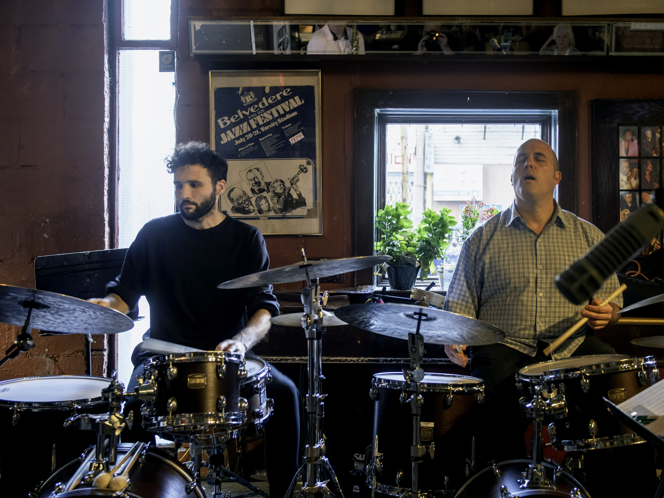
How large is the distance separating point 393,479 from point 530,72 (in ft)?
8.66

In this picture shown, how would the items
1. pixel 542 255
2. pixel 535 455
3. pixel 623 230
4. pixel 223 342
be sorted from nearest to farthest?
pixel 623 230, pixel 535 455, pixel 223 342, pixel 542 255

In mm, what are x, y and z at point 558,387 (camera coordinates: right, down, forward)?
(795, 485, 2081)

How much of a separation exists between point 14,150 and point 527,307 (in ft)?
10.6

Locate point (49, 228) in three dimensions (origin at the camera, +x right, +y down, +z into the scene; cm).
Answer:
(-176, -12, 389)

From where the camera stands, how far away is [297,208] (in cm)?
382

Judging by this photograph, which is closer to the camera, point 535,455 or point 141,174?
point 535,455

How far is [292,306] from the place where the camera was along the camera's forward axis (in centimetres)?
349

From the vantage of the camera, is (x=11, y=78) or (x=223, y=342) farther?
(x=11, y=78)

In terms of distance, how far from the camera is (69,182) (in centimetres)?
390

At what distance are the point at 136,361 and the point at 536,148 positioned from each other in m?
2.18

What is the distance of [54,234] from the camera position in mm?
3889

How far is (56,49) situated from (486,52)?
268 cm

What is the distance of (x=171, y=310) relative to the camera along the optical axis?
9.87ft

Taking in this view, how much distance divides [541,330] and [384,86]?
72.3 inches

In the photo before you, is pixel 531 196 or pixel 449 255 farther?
pixel 449 255

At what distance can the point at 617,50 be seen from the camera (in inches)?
142

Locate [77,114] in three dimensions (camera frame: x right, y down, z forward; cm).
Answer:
(-159, -84, 392)

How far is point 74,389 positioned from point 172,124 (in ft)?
6.76

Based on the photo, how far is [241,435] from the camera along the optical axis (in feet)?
7.50

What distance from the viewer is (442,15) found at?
3740 mm

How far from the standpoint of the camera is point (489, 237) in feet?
10.0

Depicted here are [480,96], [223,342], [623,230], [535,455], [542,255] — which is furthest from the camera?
[480,96]
